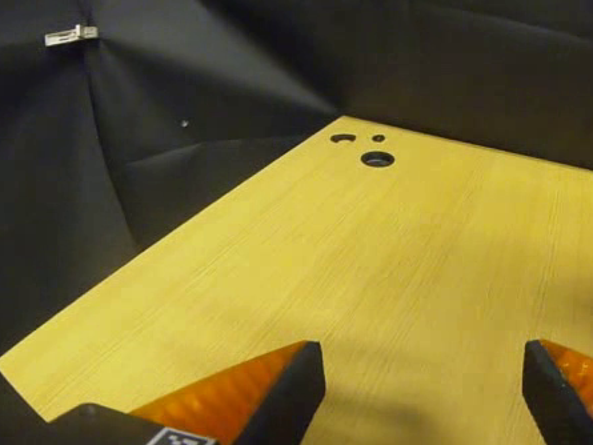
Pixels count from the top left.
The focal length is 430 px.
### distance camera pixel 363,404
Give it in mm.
320

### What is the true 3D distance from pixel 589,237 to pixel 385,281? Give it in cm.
28.6

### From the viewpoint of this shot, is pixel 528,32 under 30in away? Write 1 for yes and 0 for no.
1

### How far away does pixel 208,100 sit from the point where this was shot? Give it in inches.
30.9

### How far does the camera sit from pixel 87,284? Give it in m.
0.851

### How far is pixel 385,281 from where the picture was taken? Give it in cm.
44.1

